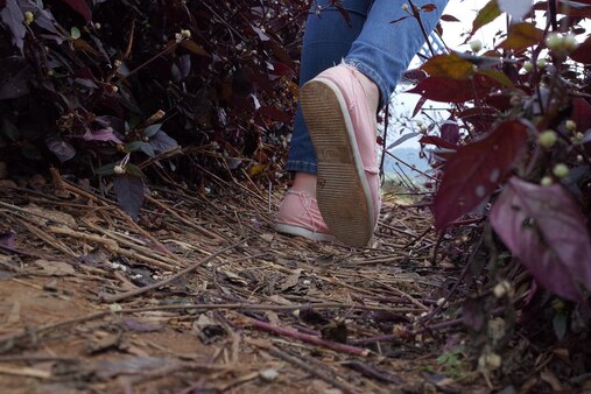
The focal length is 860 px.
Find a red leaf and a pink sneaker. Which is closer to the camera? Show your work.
Red leaf: pixel (547, 236), depth ≈ 61.8 cm
Pink sneaker: pixel (344, 153), depth ≈ 103.1 cm
Compare the depths: 61.8 < 103.1
Answer: red leaf
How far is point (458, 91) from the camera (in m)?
0.764
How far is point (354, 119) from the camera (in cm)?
102.6
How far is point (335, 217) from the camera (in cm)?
108.2
